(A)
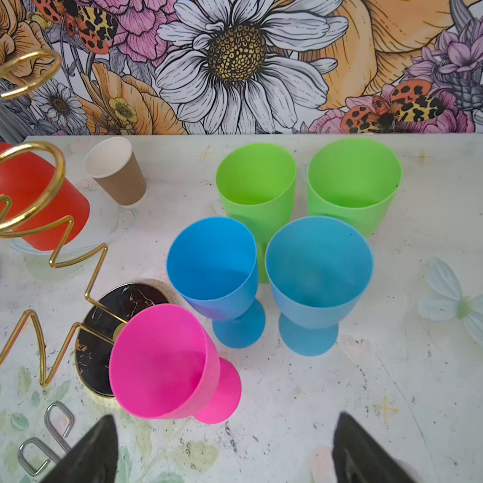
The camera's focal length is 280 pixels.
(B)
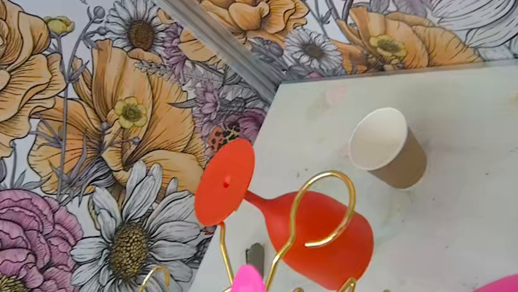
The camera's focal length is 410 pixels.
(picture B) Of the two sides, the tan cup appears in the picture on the right.
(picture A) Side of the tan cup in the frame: left.
